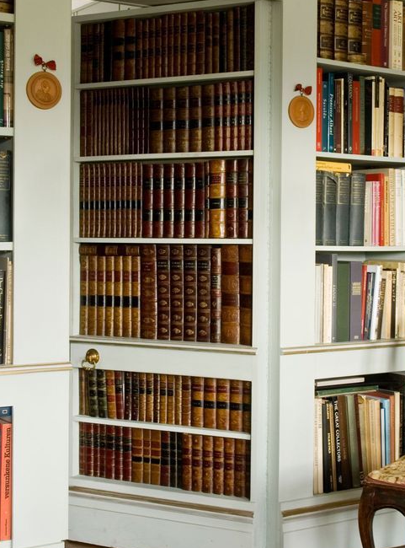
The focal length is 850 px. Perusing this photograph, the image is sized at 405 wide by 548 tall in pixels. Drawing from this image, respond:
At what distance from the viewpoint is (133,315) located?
11.6 ft

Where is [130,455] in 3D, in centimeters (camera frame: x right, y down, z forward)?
(-30, 76, 361)

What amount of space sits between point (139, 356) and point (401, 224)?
127 cm

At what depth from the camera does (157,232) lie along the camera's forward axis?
351cm

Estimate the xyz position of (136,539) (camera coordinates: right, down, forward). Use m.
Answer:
(-0.27, 1.08, 3.55)

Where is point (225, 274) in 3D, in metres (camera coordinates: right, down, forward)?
(0.09, 0.00, 3.44)

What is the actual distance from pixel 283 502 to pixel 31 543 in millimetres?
1025

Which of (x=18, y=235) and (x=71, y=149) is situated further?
(x=71, y=149)

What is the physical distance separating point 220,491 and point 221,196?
119 centimetres

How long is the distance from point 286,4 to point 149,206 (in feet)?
3.22

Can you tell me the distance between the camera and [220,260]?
3.43 metres

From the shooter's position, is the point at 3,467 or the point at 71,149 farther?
the point at 71,149

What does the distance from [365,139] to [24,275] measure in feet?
5.22

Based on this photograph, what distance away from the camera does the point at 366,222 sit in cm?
366

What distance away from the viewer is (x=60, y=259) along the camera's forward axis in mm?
2927

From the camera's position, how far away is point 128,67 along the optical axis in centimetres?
353

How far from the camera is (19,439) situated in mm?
2895

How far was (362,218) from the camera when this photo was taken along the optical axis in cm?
362

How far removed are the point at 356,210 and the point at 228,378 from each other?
0.90 meters

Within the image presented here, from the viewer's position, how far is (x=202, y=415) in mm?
3478

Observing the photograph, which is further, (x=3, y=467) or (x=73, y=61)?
(x=73, y=61)
